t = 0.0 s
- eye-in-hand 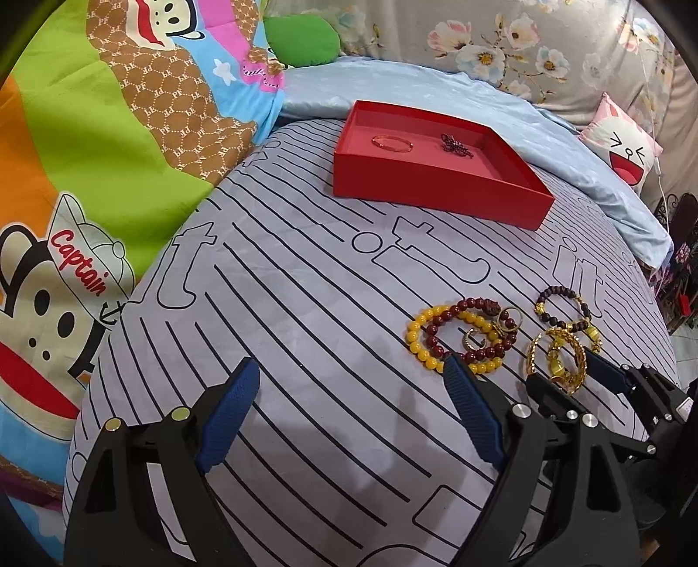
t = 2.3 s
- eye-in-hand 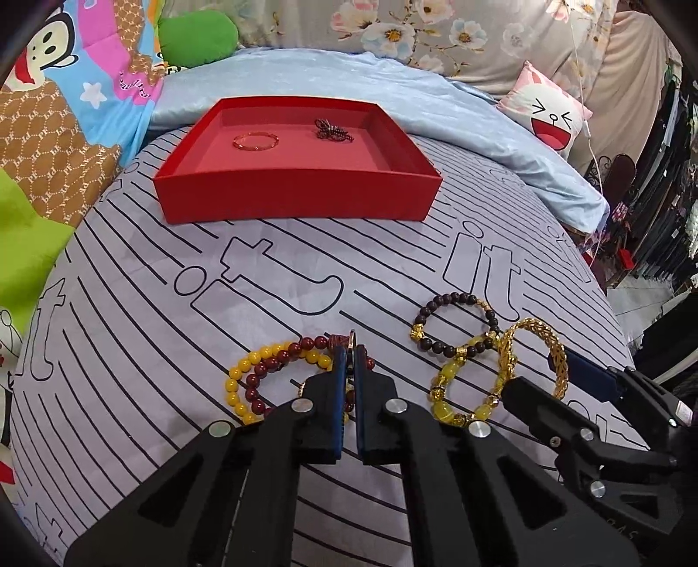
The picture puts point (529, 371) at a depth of 6.6 inches.
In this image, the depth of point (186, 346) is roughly 5.4 inches.
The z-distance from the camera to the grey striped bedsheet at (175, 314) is 5.8 inches.
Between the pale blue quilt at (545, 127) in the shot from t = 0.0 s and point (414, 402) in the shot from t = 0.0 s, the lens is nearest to point (414, 402) in the shot from t = 0.0 s.
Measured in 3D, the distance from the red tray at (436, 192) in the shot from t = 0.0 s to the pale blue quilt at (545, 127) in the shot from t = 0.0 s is 33.4 inches.
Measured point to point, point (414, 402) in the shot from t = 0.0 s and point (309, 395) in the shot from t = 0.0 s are 2.4 inches apart.
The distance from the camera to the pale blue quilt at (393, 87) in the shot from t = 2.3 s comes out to 20.5 inches.
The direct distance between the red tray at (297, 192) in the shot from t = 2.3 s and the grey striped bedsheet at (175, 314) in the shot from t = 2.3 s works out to 5.0 inches.
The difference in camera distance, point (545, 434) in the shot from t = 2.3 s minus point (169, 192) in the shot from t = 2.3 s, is -3.7 inches.
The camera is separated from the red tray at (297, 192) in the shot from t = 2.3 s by 7.7 inches.
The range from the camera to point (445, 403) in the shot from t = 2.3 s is 5.6 inches.
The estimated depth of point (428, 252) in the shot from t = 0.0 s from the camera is 8.6 inches.
